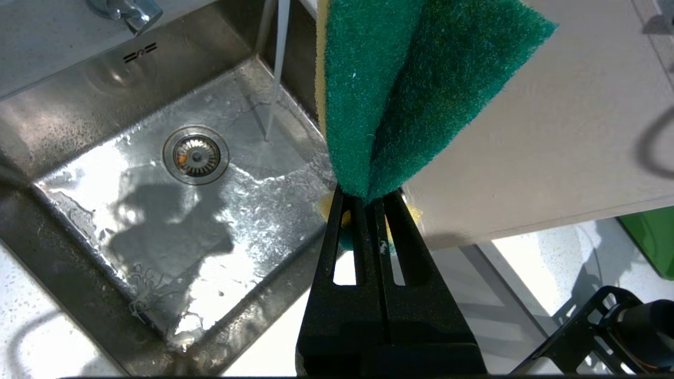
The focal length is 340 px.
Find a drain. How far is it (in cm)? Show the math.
Position in the image: (195, 148)
Edge pixels: (196, 126), (196, 184)
Span in pixels = 184 − 126 = 58 px
Physical span ≈ 11.2 cm
Distance from the camera = focal length × physical span / span in pixels = 340 × 11.2 / 58 = 65.7 cm
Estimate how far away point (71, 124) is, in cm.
49.2
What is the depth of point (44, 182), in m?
0.542
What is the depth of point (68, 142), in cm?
51.8
